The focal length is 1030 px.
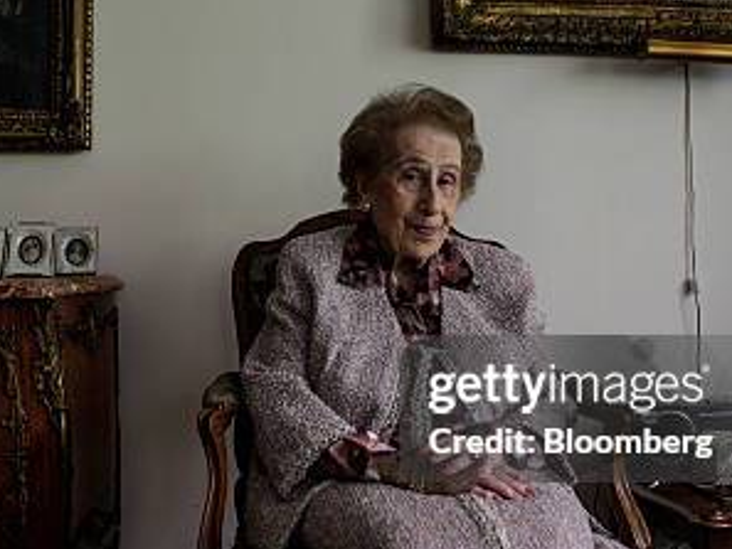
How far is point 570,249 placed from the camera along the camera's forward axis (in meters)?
2.74

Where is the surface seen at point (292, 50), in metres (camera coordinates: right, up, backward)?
(-0.19, 0.58, -2.61)

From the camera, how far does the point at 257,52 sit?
102 inches

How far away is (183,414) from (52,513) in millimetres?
646

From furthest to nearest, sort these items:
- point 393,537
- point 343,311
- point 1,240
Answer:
1. point 1,240
2. point 343,311
3. point 393,537

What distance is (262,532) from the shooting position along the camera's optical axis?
5.93 feet

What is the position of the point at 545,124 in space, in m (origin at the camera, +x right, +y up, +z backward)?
(0.46, 0.39, -2.72)

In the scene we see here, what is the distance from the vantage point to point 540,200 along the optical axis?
8.94ft

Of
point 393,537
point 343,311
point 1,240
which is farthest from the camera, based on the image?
point 1,240

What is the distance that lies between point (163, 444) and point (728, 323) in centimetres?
151

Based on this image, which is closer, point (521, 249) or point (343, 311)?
point (343, 311)

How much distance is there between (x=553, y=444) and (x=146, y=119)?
4.32 feet

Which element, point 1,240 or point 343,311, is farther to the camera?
point 1,240

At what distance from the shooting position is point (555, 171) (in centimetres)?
273

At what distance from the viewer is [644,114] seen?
109 inches

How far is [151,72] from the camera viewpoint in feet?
8.41

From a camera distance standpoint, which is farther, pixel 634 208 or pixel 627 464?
pixel 634 208

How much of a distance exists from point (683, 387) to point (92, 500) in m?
1.39

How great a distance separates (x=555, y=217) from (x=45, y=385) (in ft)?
4.57

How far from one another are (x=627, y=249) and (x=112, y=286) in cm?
134

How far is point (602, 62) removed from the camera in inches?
108

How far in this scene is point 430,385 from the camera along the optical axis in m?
1.92

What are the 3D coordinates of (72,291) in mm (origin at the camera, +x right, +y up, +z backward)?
(-606, -36, -2077)
